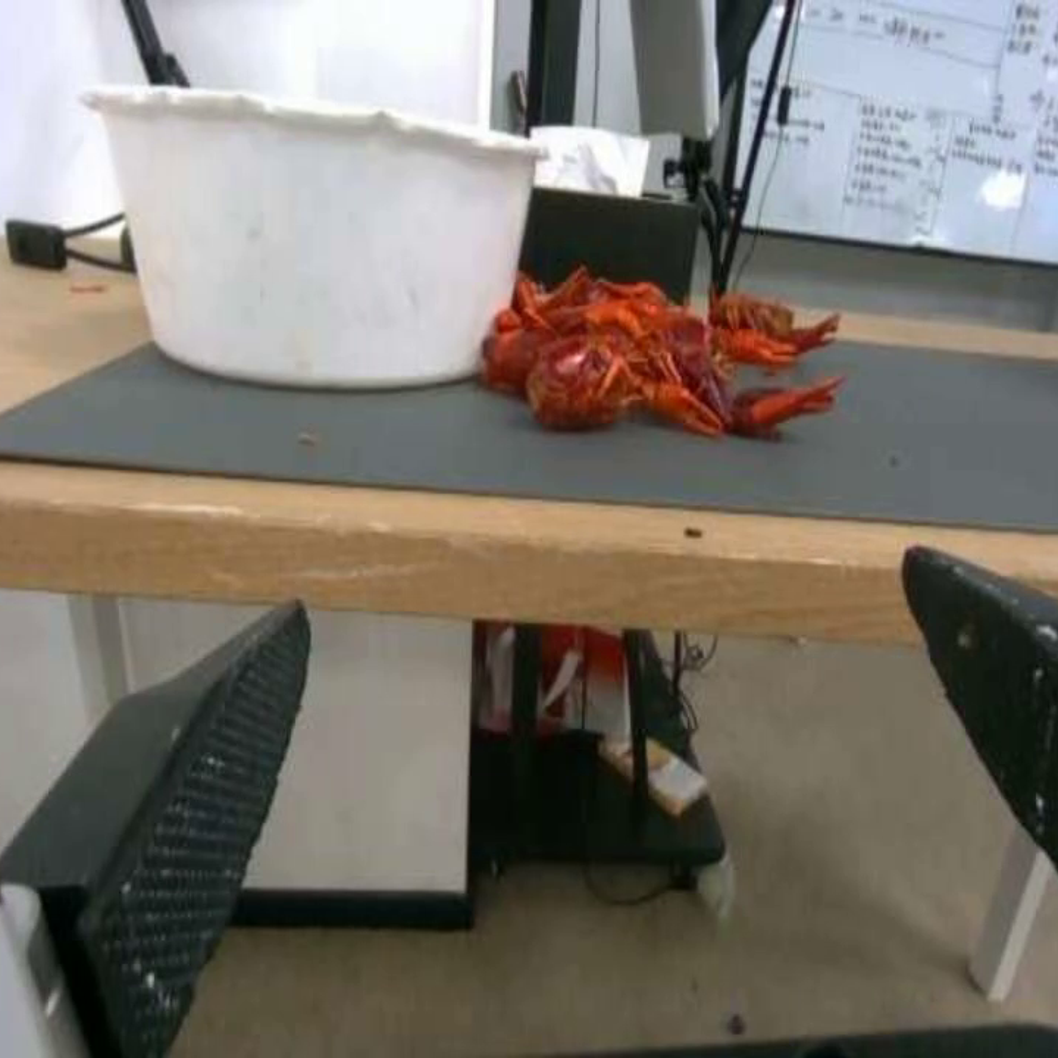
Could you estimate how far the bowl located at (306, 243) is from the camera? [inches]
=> 11.8 inches
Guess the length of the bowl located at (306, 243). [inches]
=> 7.2 inches
